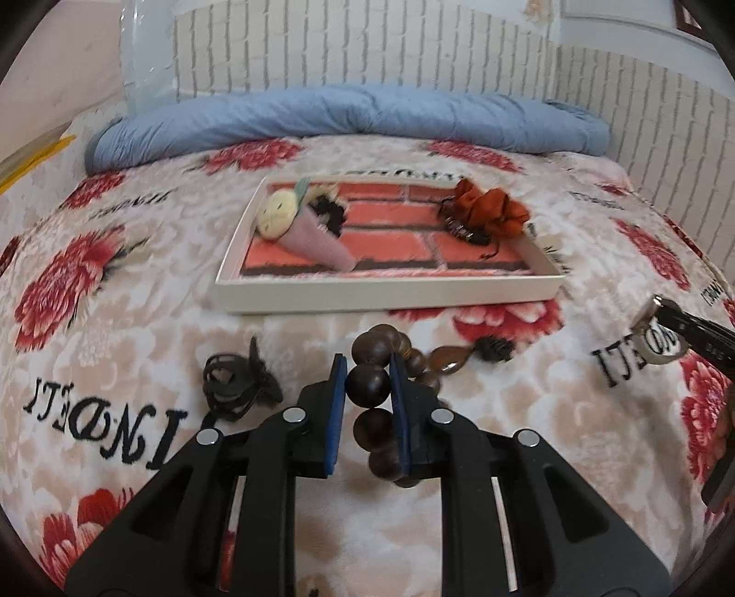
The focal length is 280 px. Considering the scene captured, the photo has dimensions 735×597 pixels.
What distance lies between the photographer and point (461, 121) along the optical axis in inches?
28.44

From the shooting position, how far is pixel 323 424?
0.075 m

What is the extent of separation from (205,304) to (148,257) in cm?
14.4

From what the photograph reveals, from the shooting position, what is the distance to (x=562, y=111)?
0.746 metres

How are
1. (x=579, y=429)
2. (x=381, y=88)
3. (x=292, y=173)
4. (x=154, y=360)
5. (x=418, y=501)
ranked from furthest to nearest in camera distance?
(x=381, y=88) > (x=292, y=173) > (x=154, y=360) > (x=579, y=429) > (x=418, y=501)

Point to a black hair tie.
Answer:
(329, 214)

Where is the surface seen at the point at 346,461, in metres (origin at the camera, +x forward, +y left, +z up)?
(0.148, 0.012, -0.101)

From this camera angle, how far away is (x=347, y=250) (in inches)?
11.61

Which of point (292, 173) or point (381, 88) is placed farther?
point (381, 88)

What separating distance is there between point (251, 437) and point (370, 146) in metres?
0.689

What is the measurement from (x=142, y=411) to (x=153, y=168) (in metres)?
0.767

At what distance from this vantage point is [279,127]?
0.665 metres

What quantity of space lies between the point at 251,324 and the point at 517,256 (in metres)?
0.308

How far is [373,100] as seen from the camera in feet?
2.293

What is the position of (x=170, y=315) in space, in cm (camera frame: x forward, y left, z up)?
(21.5, 18.0, -2.1)

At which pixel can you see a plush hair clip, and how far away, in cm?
[299,230], 27.8 cm

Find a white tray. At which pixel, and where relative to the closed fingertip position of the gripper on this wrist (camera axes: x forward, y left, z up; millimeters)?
(386, 292), offset (91, -15, 35)

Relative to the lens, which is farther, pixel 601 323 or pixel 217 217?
pixel 217 217

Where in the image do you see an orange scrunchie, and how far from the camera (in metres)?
(487,207), 0.291 metres

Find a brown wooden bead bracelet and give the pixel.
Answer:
(372, 425)

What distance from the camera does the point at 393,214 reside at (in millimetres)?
366

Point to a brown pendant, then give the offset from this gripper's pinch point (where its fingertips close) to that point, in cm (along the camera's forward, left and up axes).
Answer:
(453, 361), offset (7.1, -6.4, -1.6)

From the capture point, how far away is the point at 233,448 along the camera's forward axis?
6.6cm
